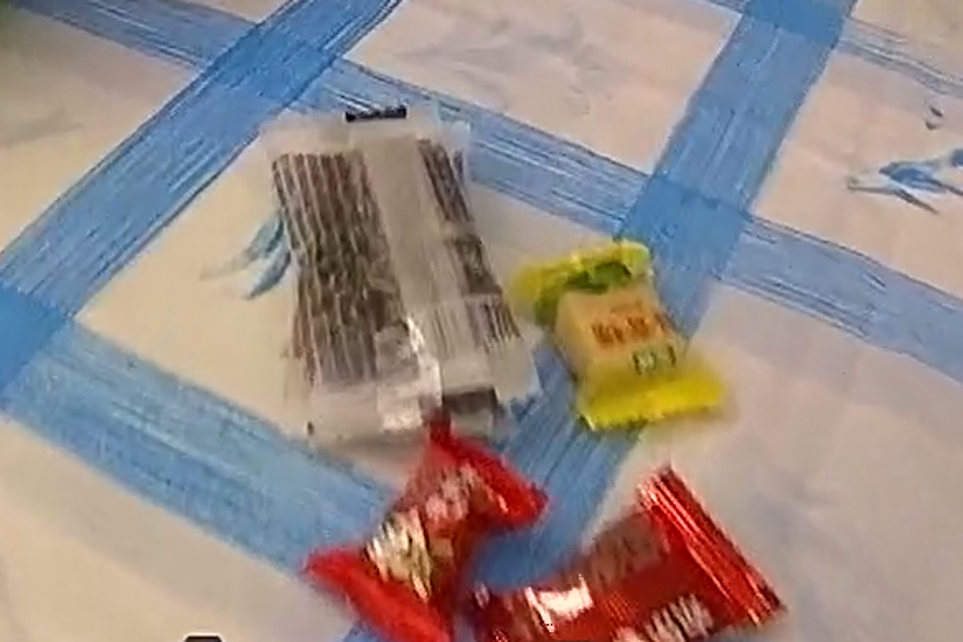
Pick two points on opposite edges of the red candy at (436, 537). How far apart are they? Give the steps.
True size: about 3.8 cm
Opposite edges: (367, 623), (500, 459)
Size in the image = sqrt((500 - 367)^2 + (623 - 459)^2) = 211 px
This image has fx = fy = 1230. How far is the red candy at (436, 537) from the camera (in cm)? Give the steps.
Distance = focal length * true size / size in the image = 1230 * 3.8 / 211 = 22.2 cm
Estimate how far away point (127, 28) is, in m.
0.33
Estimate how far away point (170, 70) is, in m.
0.32
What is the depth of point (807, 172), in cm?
30.3
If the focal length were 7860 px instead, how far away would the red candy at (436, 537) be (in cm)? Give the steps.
Distance = focal length * true size / size in the image = 7860 * 3.8 / 211 = 141.6 cm
